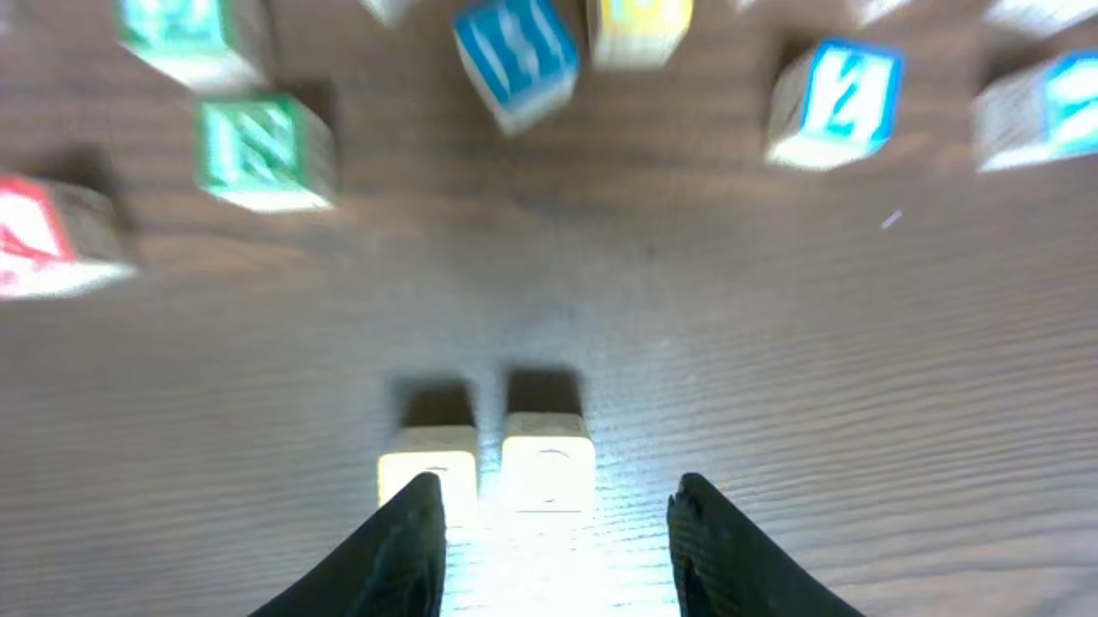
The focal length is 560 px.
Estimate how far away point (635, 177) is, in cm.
19.9
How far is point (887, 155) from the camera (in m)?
0.20
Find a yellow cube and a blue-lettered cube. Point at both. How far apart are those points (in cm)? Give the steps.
Yellow cube: at (620, 28), depth ≈ 18.1 cm
Blue-lettered cube: at (1035, 110), depth ≈ 19.2 cm
Offset in the image plane ≈ 14.8 cm
Depth offset = 19.2 - 18.1 = 1.1 cm
Distance = √(offset in the image plane² + depth offset²) = √(14.8² + 1.1²) = 14.8 cm
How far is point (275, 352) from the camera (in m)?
0.20
